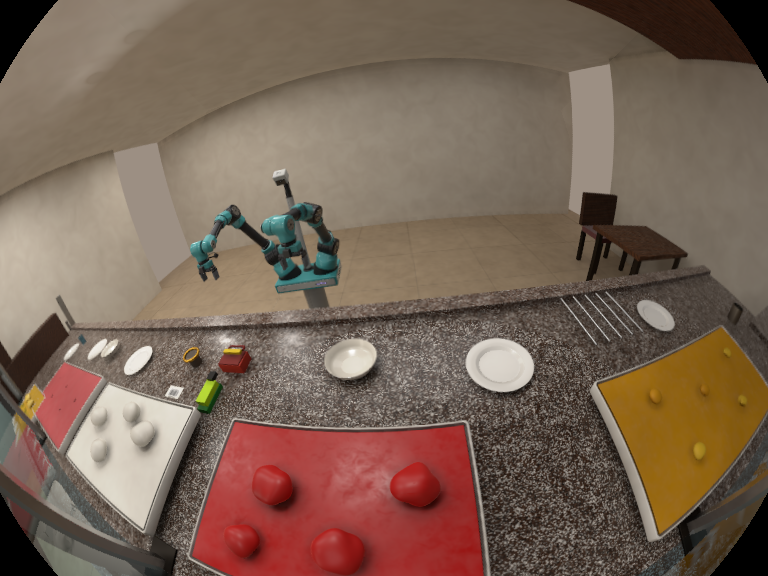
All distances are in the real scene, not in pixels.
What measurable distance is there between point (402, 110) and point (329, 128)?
1.383m

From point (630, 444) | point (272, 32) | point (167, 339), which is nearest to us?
point (630, 444)

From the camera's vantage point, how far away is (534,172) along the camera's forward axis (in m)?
4.428

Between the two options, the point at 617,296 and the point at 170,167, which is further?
the point at 170,167

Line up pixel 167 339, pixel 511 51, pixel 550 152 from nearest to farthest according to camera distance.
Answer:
1. pixel 167 339
2. pixel 511 51
3. pixel 550 152

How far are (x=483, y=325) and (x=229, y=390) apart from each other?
3.667ft

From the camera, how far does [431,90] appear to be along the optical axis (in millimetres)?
3745

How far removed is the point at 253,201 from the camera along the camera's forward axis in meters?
4.938

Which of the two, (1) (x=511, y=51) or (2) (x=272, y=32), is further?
(1) (x=511, y=51)

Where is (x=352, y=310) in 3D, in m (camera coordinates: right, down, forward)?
(-0.149, 0.106, 1.229)

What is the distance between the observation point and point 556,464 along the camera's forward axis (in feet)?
1.678

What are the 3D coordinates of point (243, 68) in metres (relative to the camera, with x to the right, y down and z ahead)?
(-1.941, -3.032, 2.343)

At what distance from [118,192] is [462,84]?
268.85 inches

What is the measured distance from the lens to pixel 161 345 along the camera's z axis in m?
1.196

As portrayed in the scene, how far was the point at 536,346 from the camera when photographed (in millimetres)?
908

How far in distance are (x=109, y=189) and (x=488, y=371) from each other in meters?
6.164

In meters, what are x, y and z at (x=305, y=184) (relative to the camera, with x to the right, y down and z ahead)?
(-1.559, -2.055, 4.774)

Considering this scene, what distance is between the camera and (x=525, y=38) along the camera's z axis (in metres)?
2.045

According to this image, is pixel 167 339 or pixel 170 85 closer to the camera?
pixel 167 339

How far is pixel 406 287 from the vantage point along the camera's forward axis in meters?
3.094

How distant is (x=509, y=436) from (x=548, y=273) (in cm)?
295.5

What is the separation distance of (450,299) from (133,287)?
5645mm

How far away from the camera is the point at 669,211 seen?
1.803 metres
